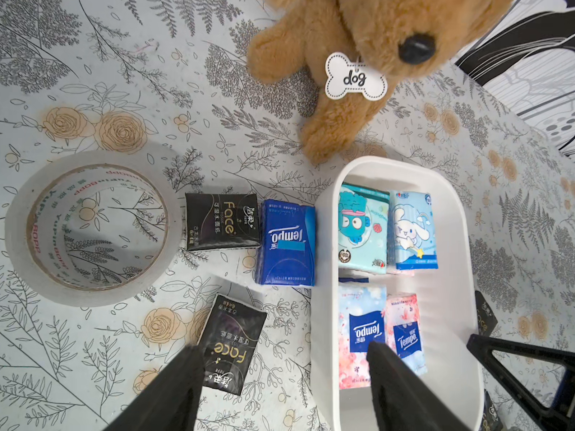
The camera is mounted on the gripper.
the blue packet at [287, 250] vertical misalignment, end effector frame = Down: 3.8 cm.
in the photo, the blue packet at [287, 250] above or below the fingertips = Above.
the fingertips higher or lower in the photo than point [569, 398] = Higher.
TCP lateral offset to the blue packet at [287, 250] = Right: 0.6 cm.
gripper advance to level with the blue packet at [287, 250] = 12.3 cm.
